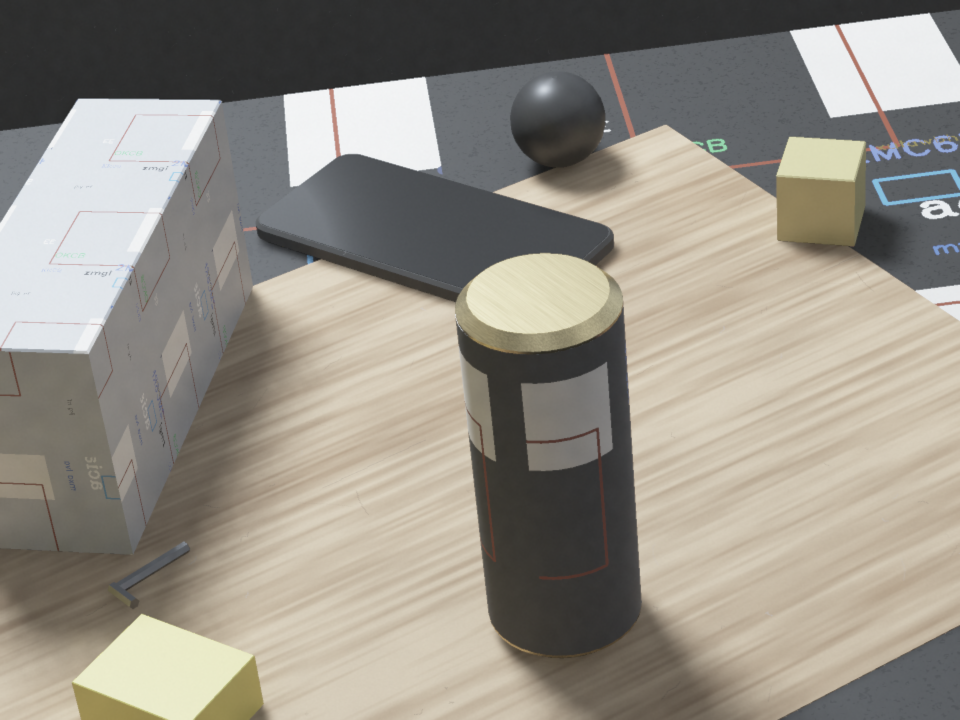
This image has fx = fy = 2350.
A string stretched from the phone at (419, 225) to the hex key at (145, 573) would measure 24 cm.
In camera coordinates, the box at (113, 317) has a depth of 83 cm.
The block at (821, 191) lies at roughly 98 cm from the camera.
